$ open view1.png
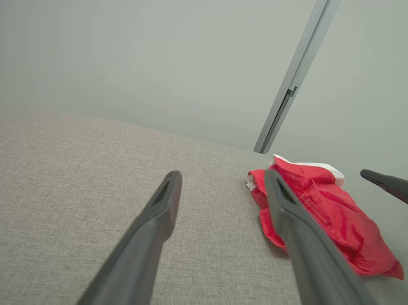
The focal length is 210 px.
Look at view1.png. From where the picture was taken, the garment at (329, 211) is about 23.2 centimetres away.
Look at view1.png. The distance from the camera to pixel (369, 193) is 42.2 centimetres.
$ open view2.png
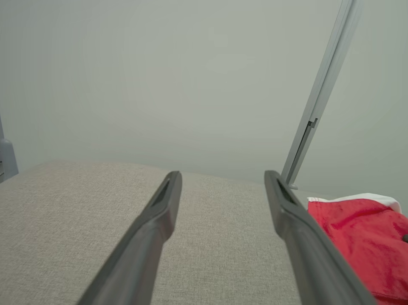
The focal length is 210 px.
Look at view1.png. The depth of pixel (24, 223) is 19.5 centimetres.
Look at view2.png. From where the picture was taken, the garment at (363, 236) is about 23.5 centimetres away.
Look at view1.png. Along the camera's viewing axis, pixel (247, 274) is 19.4 centimetres out.
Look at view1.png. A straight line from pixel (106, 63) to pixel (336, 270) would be 72.8 centimetres long.
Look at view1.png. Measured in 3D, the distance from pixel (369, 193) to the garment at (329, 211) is 29.0 centimetres.
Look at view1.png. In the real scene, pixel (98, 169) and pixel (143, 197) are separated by 7.7 centimetres, point to point.
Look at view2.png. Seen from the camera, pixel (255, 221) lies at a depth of 32.6 centimetres.
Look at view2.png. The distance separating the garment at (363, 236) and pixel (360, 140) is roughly 62.9 centimetres.
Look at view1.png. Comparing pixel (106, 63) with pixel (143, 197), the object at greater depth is pixel (106, 63).
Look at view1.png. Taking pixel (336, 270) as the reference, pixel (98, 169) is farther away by 22.8 centimetres.
